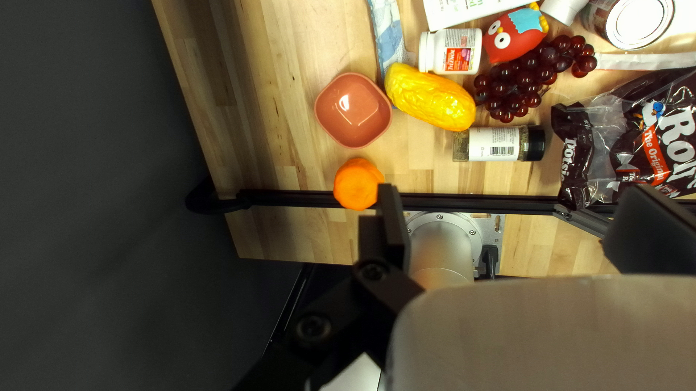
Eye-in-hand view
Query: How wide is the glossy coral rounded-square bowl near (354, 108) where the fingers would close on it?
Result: Approx. 3.8 in
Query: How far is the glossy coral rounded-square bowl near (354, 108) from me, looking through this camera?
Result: Approx. 20.4 in
